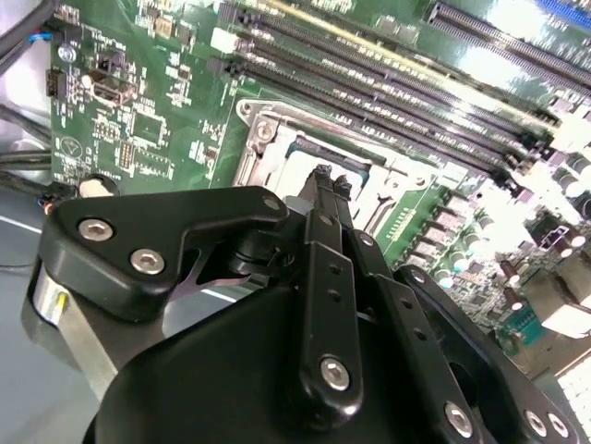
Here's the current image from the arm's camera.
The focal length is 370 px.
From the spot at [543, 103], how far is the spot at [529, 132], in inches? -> ~0.5 inches
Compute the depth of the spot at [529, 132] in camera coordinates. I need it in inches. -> ~6.5 inches
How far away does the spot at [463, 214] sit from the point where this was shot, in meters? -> ~0.194 meters
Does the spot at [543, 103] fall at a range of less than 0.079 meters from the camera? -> No
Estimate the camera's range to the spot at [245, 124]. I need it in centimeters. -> ~18.1 centimeters
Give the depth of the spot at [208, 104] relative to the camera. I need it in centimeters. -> ~17.7 centimeters
